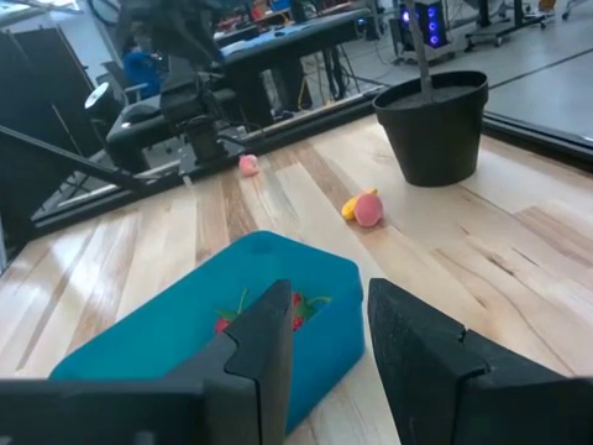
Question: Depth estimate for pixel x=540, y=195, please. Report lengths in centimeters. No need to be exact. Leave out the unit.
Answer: 38

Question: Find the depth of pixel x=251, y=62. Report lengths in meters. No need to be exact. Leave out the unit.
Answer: 1.07

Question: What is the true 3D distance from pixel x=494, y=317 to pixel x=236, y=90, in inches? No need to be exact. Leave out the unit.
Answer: 37

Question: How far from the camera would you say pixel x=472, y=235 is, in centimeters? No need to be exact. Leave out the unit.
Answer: 36

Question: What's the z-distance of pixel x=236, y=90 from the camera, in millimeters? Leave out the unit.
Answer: 1078

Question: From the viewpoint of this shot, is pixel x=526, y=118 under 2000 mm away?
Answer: no

